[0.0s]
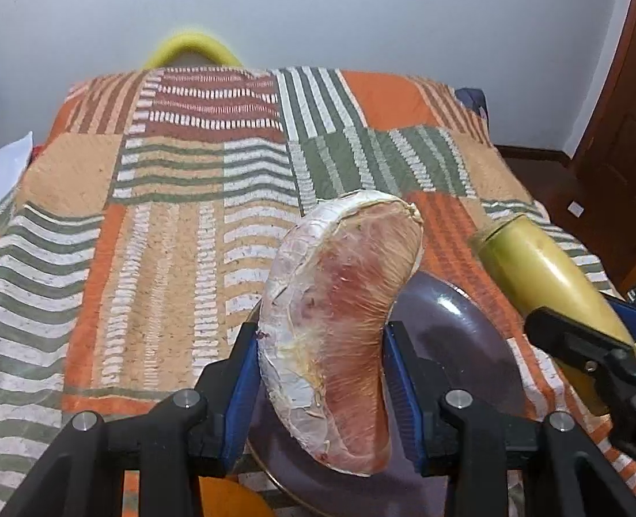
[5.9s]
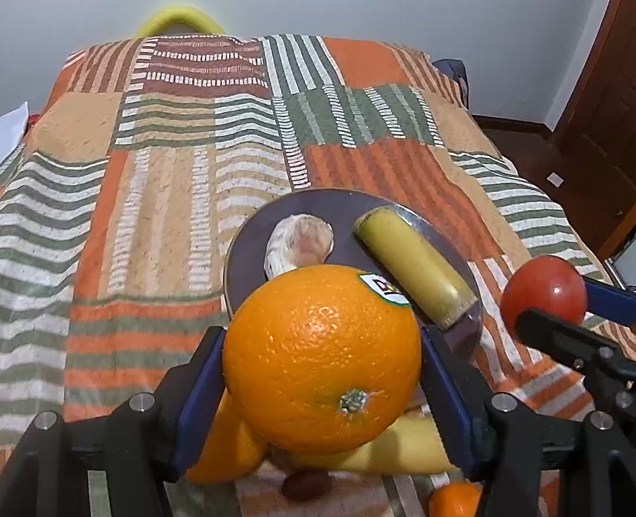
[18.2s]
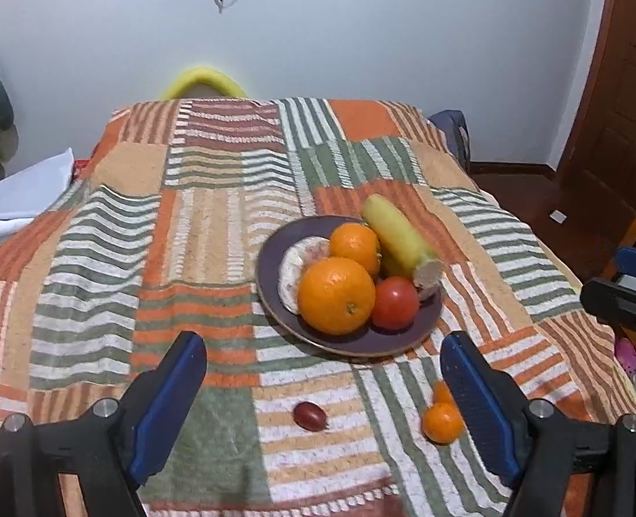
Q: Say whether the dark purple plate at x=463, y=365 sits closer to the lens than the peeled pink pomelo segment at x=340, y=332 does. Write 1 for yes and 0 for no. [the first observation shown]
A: 0
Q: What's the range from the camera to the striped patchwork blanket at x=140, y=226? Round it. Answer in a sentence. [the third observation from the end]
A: Along the camera's viewing axis, the striped patchwork blanket at x=140, y=226 is 29 centimetres out.
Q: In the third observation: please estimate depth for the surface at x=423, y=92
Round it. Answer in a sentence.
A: The distance between the lens and the surface at x=423, y=92 is 147 centimetres.
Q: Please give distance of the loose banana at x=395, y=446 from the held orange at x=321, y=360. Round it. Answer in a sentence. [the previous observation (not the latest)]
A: Going straight from the loose banana at x=395, y=446 to the held orange at x=321, y=360 covers 12 centimetres.
